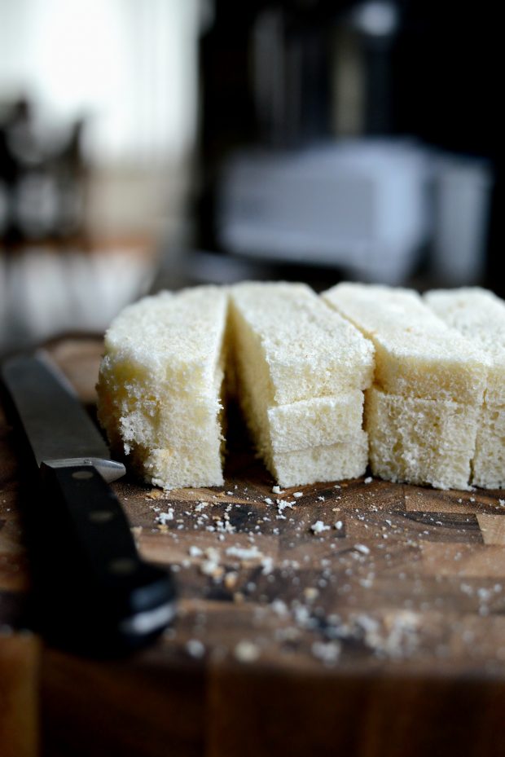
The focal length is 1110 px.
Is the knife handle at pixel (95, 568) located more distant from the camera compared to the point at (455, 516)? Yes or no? no
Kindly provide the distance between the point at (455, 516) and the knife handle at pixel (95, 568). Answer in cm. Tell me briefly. Straight line: 16.2 centimetres.
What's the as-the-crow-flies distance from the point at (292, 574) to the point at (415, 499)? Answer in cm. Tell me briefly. The distance is about 8.4 centimetres.
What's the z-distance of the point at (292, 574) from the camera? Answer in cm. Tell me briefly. It's 40.9 centimetres away.
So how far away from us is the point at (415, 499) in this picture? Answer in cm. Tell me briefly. It's about 47.0 centimetres away.
